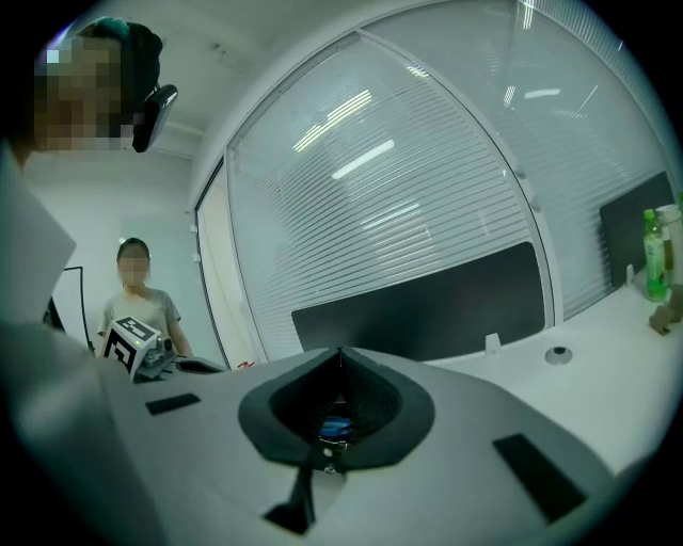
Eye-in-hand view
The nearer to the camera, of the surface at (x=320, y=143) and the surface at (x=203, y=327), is the surface at (x=320, y=143).
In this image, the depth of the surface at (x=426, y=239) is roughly 0.404 metres.
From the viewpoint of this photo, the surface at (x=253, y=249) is 0.785 metres away.
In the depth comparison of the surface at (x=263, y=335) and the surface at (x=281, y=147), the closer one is the surface at (x=281, y=147).
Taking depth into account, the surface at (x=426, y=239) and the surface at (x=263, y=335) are 0.900 metres apart.
